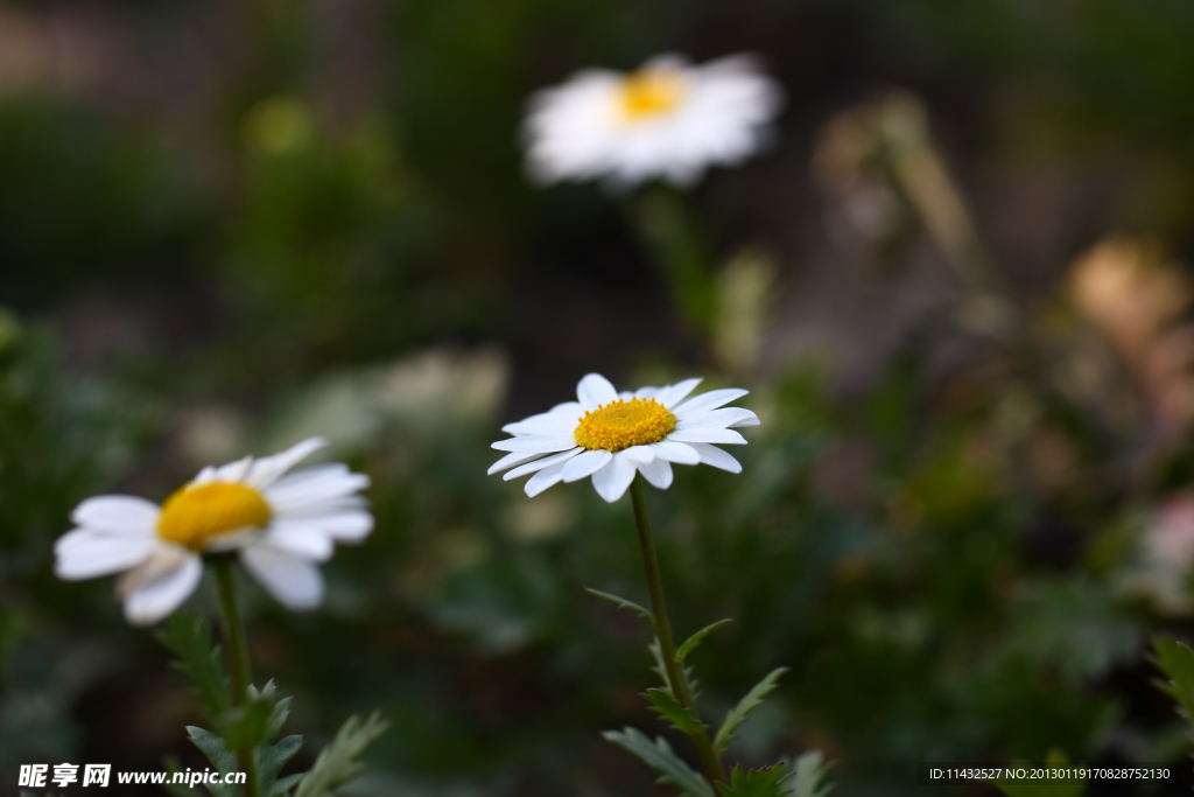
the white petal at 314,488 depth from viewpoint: 16 centimetres.
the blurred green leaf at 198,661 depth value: 15 centimetres.
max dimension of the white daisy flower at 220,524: 4 centimetres.
